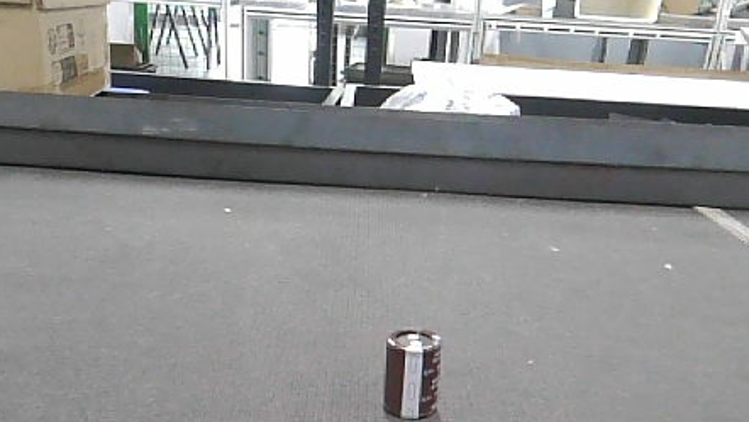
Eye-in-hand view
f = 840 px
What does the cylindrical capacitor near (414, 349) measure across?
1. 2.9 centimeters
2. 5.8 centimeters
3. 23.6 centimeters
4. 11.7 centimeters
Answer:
1. 2.9 centimeters
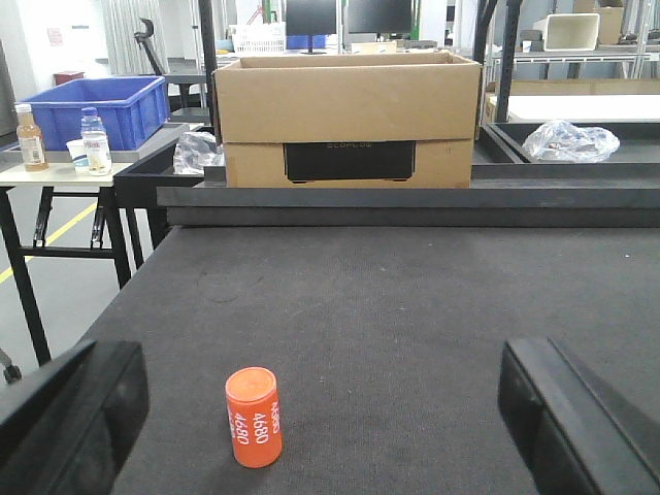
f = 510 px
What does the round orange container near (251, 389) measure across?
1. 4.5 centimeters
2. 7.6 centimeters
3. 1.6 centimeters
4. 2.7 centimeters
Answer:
1. 4.5 centimeters
